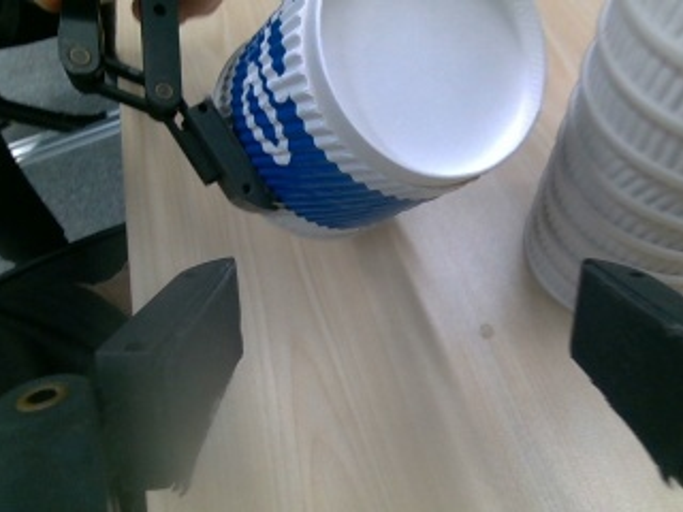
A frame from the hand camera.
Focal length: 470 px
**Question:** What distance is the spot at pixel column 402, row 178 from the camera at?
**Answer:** 110 mm

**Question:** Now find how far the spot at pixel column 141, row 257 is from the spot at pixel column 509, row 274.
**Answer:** 180 mm

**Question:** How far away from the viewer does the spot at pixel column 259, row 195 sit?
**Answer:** 146 mm

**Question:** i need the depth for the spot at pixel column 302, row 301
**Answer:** 215 mm

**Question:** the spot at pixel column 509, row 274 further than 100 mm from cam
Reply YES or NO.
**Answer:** YES

